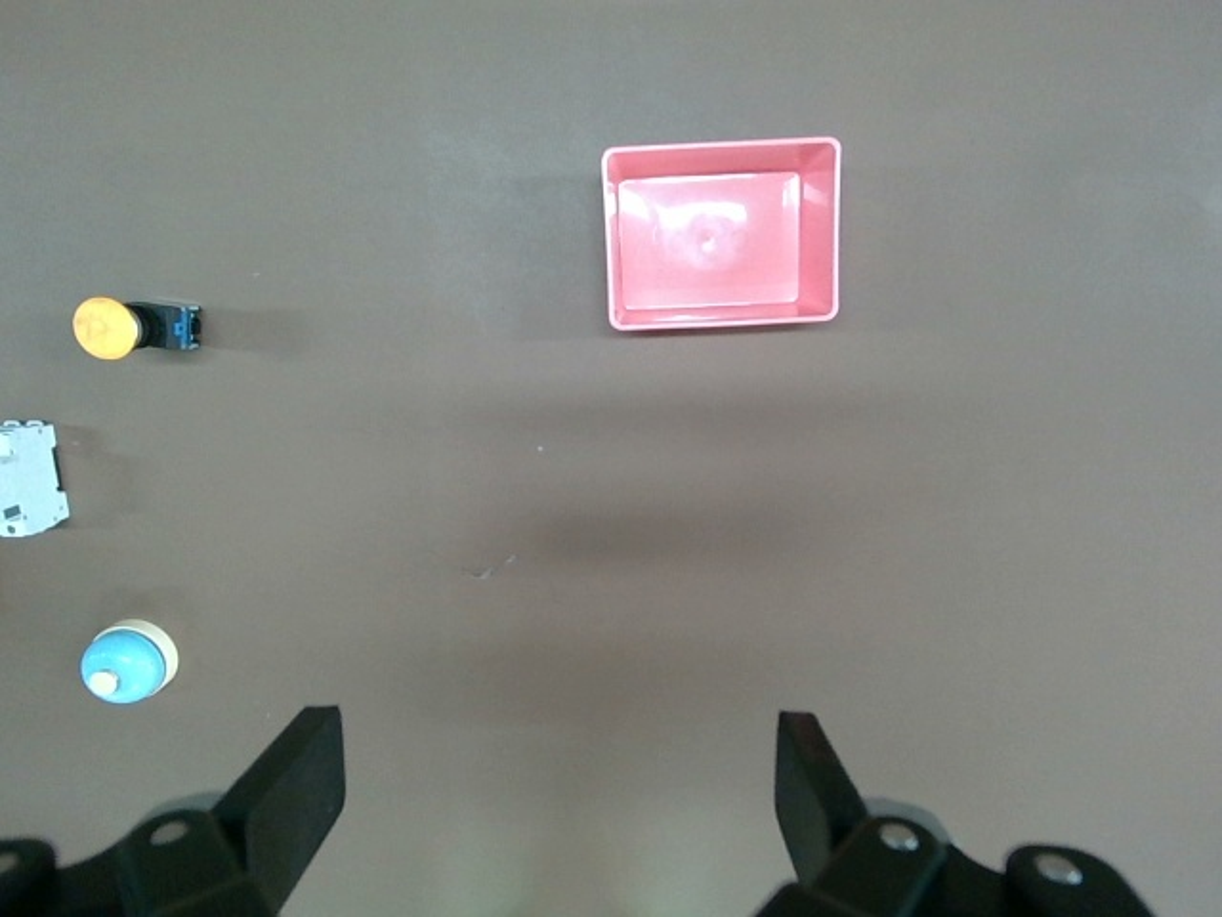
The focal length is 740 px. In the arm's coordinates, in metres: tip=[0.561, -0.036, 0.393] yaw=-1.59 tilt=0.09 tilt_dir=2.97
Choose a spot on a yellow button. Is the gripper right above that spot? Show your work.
Yellow button: at (104, 323)
Where the gripper would land: (602, 433)
Offset right in the image ≈ -0.307 m
Offset up in the image ≈ 0.088 m
Image right, in the arm's axes = (cos(yaw), sin(yaw)) = (cos(-1.59), sin(-1.59)) = (-0.019, -1.000)
Image up, in the arm's axes = (-sin(yaw), cos(yaw)) = (1.000, -0.019)
Move = offset right × image right + offset up × image up = -0.307 × (-0.019, -1.000) + 0.088 × (1.000, -0.019) = (0.094, 0.305) m
Target = tip + move = (0.561, -0.036) + (0.094, 0.305) = (0.655, 0.269) m
Length of the move = √(0.094² + 0.305²) = 0.319 m
Lined up (within 0.02 m)? 0.319 ≥ 0.02, so no
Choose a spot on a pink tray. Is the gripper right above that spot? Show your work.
Pink tray: at (722, 230)
Where the gripper would land: (602, 433)
Offset right in the image ≈ 0.087 m
Offset up in the image ≈ 0.144 m
Image right, in the arm's axes = (cos(yaw), sin(yaw)) = (cos(-1.59), sin(-1.59)) = (-0.019, -1.000)
Image up, in the arm's axes = (-sin(yaw), cos(yaw)) = (1.000, -0.019)
Move = offset right × image right + offset up × image up = 0.087 × (-0.019, -1.000) + 0.144 × (1.000, -0.019) = (0.142, -0.090) m
Target = tip + move = (0.561, -0.036) + (0.142, -0.090) = (0.703, -0.126) m
Length of the move = √(0.142² + (-0.090)²) = 0.168 m
Lined up (within 0.02 m)? 0.168 ≥ 0.02, so no
